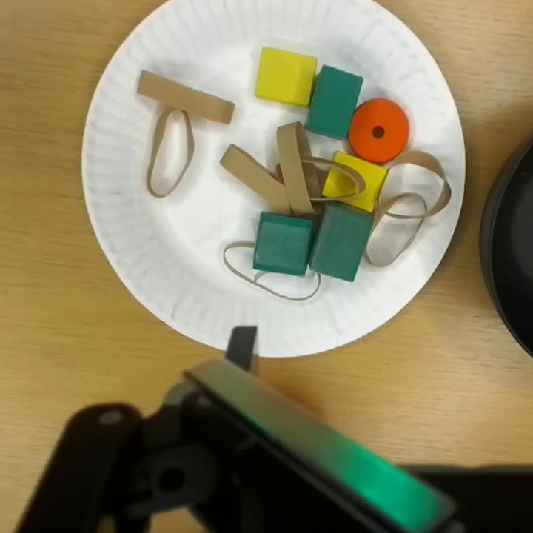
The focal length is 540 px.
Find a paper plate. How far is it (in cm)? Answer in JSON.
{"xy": [198, 41], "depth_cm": 31.5}
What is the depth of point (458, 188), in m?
0.34
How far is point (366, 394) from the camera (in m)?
0.37
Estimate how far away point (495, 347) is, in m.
0.37
